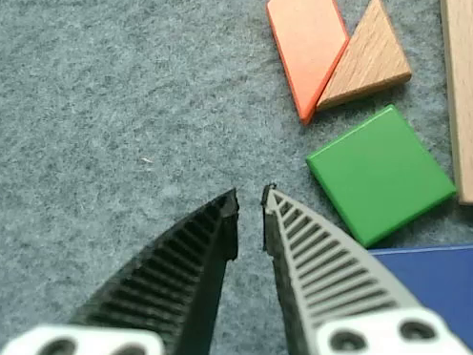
Which is further off, the plain wooden triangle located at (368, 57) or the large dark blue triangle located at (471, 283)? Answer in a sentence. -> Of the plain wooden triangle located at (368, 57) and the large dark blue triangle located at (471, 283), the one sitting further away is the plain wooden triangle.
20 millimetres: is the green square wider than that? (Y/N) -> Y
What's the depth to the green square? I need it in mm. Tell me briefly. -> The depth of the green square is 140 millimetres.
Work out how far the orange parallelogram is from the camera's viewpoint. I need it in mm. Tell me briefly. -> The depth of the orange parallelogram is 157 millimetres.
